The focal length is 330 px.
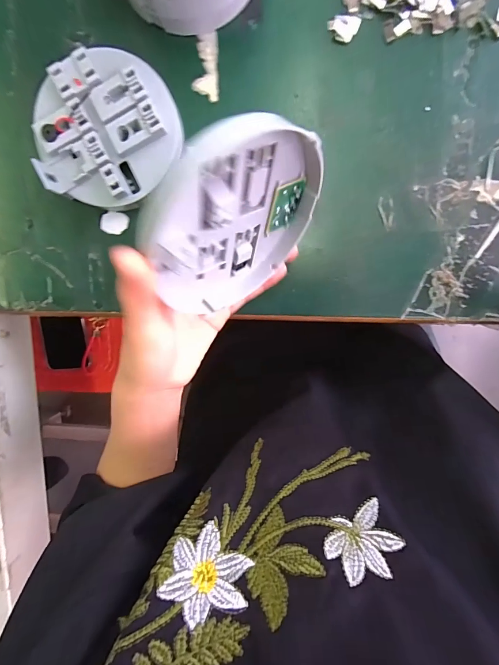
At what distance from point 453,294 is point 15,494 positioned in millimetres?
435

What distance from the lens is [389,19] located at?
0.744 ft

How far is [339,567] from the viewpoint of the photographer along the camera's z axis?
0.544ft

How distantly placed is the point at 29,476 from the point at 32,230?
248 mm

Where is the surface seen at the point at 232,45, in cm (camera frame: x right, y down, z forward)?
(-1.2, -20.8, 23.9)

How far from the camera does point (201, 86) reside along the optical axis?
0.242 metres

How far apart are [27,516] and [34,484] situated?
0.030 m

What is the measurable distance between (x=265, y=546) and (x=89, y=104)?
0.306m

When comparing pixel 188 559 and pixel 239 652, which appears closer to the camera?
pixel 239 652

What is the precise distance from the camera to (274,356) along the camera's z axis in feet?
1.253

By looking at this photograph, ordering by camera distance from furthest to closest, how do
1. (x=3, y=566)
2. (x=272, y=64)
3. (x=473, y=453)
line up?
(x=3, y=566)
(x=272, y=64)
(x=473, y=453)

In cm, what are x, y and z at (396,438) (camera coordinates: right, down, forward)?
(10.9, 7.8, 24.3)

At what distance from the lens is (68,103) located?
0.229m

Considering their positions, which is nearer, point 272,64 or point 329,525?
point 329,525

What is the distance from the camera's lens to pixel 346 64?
0.779 ft

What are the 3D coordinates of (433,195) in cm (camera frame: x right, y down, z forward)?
(13.5, -10.1, 24.2)

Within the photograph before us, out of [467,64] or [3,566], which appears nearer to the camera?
[467,64]

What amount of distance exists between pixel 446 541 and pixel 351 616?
6.5 centimetres

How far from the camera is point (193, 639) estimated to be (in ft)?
0.499

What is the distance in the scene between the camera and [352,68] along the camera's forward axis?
23.8 centimetres

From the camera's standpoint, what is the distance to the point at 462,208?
24.1 cm

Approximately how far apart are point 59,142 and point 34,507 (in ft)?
1.160

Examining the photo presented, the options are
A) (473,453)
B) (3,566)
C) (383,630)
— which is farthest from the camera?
(3,566)
